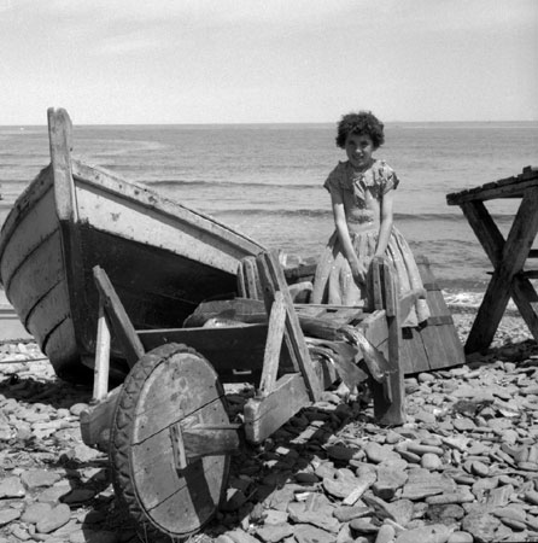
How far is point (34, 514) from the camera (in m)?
4.211
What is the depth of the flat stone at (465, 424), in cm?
553.3
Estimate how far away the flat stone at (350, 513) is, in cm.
404.7
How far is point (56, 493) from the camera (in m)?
4.473
